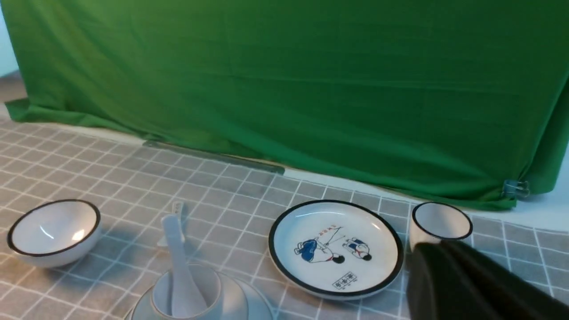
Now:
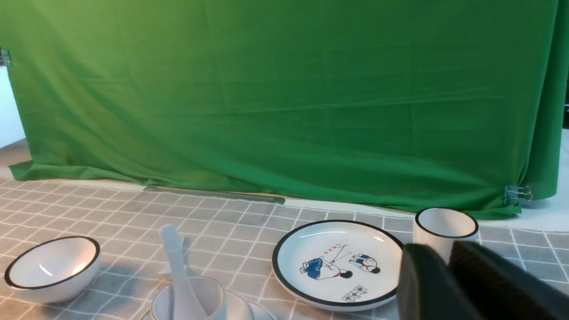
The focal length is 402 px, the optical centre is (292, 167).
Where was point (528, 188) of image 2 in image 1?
[527, 184]
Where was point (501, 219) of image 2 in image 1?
[495, 211]
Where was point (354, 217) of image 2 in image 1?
[351, 196]
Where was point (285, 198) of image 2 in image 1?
[285, 168]
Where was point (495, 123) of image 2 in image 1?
[507, 119]
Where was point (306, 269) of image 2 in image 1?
[300, 250]
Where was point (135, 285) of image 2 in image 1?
[134, 252]
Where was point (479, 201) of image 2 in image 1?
[477, 191]
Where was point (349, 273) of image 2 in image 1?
[341, 258]
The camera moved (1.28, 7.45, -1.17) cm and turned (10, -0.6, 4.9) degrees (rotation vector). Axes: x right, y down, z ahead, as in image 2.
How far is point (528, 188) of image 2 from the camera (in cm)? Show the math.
Match in image 1: (527, 184)
Lens distortion: small
Corrected for the turn = (527, 184) rotated by (-10, 0.6, -4.9) degrees = (541, 235)
Shift in y = 235 - 188 = 47 px
Pixels from centre = 235 - 167 = 68 px
Depth = (focal length * move down - pixels from centre * move ahead) / shift = (402 * 7.45 - 68 * (-1.17)) / 47 = (2994.9 - (-79.56)) / 47 = 3074.46 / 47 = 65.4 cm
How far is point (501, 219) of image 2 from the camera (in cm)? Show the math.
Match in image 1: (495, 211)
Lens distortion: small
Corrected for the turn = (495, 211) rotated by (-10, 0.6, -4.9) degrees = (513, 266)
Shift in y = 266 - 219 = 47 px
Pixels from centre = 266 - 167 = 99 px
Depth = (focal length * move down - pixels from centre * move ahead) / shift = (402 * 7.45 - 99 * (-1.17)) / 47 = (2994.9 - (-115.83)) / 47 = 3110.73 / 47 = 66.2 cm
